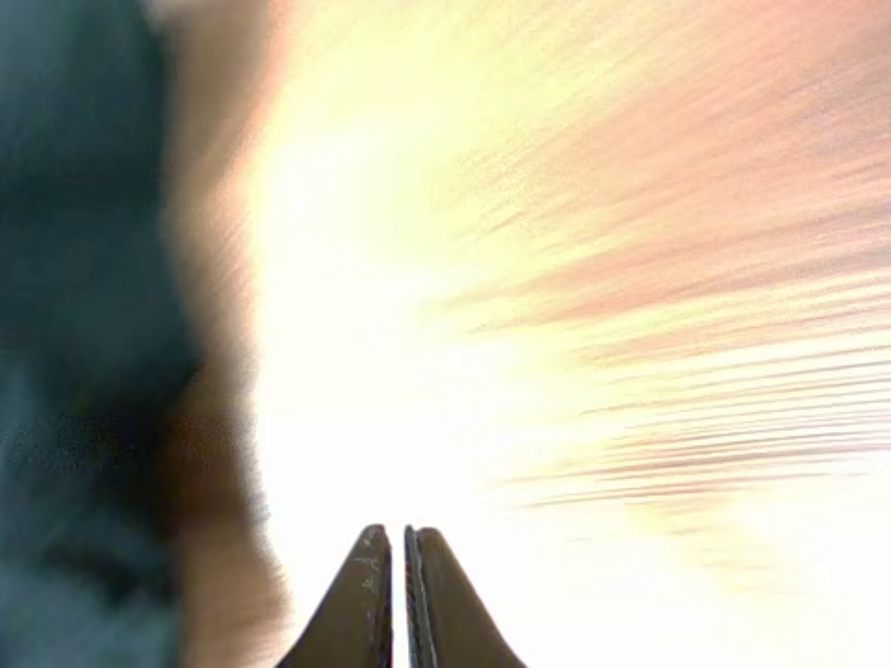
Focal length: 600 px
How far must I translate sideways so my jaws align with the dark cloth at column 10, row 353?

0.136 m to the left

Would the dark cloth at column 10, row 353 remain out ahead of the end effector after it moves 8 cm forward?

yes

